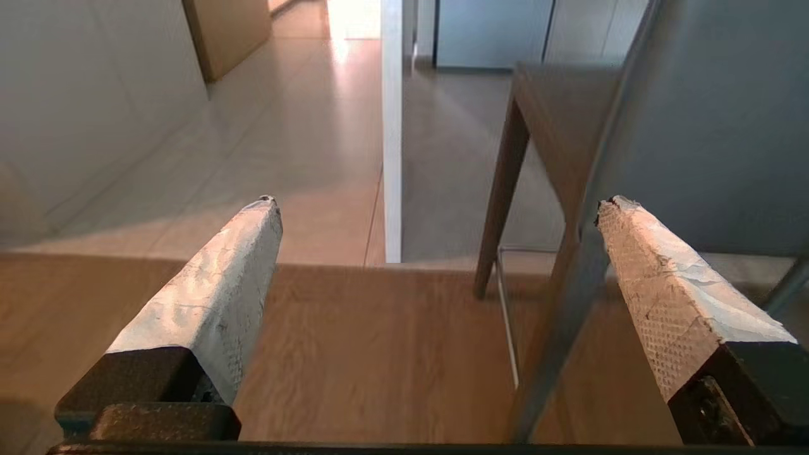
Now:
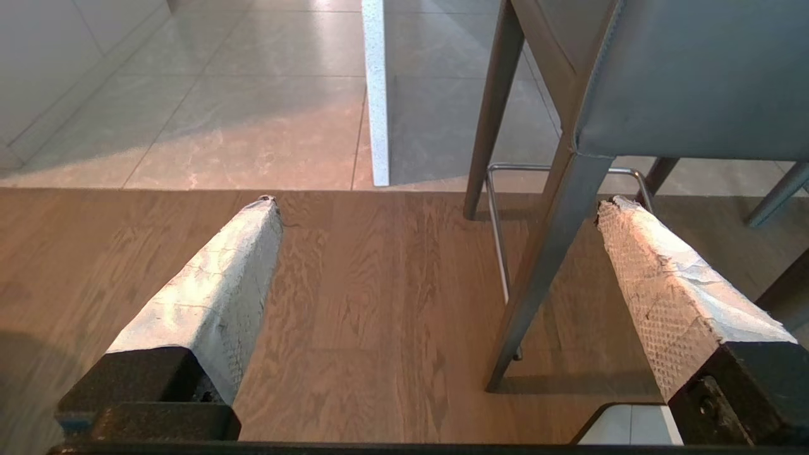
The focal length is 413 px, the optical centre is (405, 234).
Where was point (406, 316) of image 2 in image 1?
[414, 398]
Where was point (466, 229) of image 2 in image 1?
[475, 309]
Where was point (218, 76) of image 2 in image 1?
[245, 155]
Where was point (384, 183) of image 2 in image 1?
[396, 260]
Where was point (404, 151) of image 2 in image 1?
[416, 230]
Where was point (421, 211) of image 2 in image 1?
[432, 289]
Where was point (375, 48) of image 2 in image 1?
[392, 138]
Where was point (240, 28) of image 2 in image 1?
[269, 113]
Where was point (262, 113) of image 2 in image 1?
[283, 190]
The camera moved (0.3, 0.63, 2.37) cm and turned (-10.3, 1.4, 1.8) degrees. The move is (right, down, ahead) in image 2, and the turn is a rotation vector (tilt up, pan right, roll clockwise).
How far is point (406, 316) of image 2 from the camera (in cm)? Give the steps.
Match in image 1: (414, 398)
Lens distortion: small
With the camera's turn undone = (414, 398) rotated by (10.3, -1.4, -1.8) degrees = (407, 317)
Parallax in x = 407 - 406 = 1 px, too small to triangulate
Depth by eye ≈ 83.2 cm
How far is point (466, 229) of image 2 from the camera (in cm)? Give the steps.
Match in image 1: (475, 309)
Lens distortion: small
With the camera's turn undone = (475, 309) rotated by (10.3, -1.4, -1.8) degrees = (465, 232)
Parallax in y = 232 - 229 = 3 px, too small to triangulate
Depth by eye ≈ 98.8 cm
